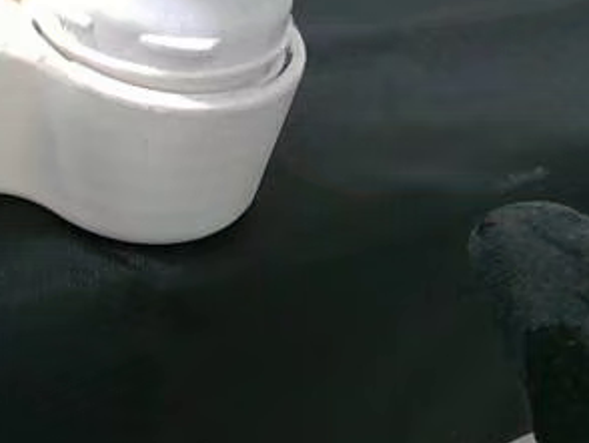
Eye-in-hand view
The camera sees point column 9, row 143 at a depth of 7.0 in.
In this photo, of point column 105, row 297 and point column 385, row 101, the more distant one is point column 385, row 101.
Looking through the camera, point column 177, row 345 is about 7.9 in away.
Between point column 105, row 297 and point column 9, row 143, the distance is 1.6 in.
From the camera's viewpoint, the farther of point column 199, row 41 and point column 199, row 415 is point column 199, row 415.
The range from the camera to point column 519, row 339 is 3.7 in.
